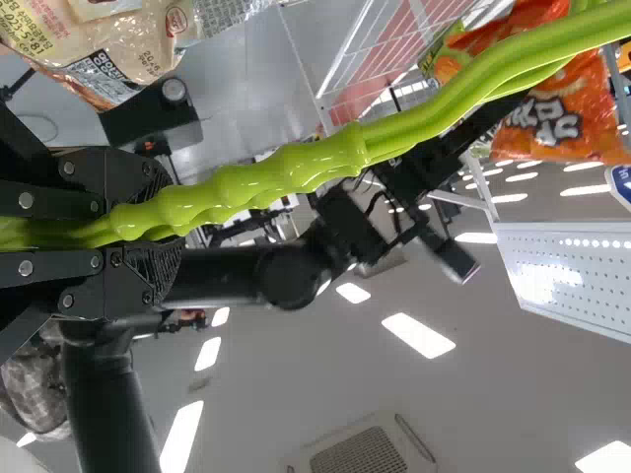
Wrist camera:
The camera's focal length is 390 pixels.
range to point (387, 181) ... 41.0cm
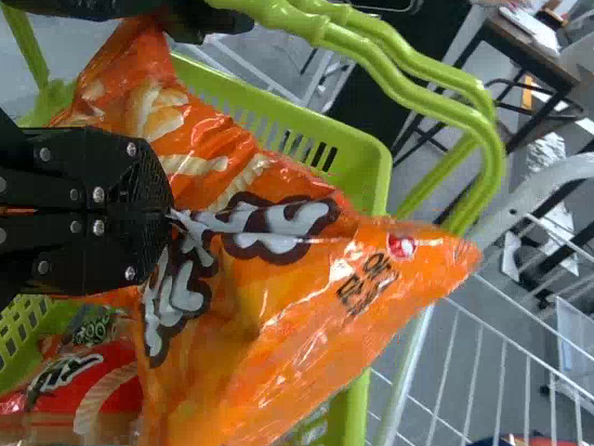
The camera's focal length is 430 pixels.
range to point (492, 412) ... 160.9cm
